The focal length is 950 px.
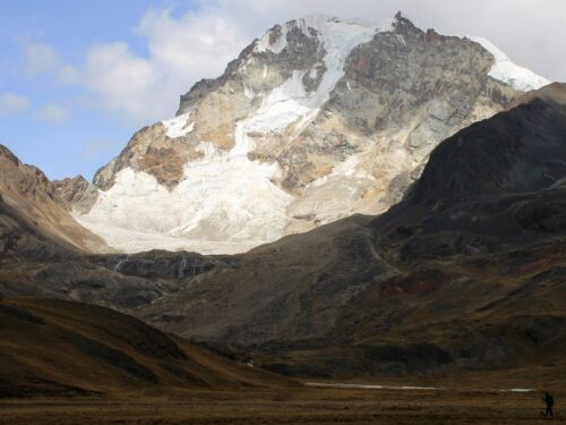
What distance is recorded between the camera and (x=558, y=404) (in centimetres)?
6715

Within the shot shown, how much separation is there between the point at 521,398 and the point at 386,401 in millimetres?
12390

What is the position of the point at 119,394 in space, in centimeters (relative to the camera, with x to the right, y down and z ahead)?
(-1285, 1435, 7524)

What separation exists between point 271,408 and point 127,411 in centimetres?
1018

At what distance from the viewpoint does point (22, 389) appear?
72.5m

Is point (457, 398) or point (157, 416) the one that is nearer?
point (157, 416)

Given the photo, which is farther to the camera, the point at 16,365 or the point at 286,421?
the point at 16,365

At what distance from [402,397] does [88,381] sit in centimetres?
2619

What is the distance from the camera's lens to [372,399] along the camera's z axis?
76.3 m

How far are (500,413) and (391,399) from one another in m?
18.4

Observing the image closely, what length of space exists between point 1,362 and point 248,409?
26078mm

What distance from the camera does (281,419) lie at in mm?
52770

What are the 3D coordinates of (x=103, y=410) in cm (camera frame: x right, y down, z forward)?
(-1085, 1201, 5798)

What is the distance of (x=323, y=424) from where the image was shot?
50.5 meters

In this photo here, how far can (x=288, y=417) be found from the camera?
177 feet

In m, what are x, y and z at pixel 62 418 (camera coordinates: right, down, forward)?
(-12.02, 11.27, 52.44)

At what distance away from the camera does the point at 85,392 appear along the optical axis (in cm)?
7425

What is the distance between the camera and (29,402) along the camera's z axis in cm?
6603

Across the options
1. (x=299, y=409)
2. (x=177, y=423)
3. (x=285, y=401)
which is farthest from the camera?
(x=285, y=401)

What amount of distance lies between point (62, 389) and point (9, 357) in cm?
769

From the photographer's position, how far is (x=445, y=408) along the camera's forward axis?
61795 mm

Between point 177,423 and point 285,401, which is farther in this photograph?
point 285,401

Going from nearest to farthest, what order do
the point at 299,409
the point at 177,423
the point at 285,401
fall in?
the point at 177,423 < the point at 299,409 < the point at 285,401
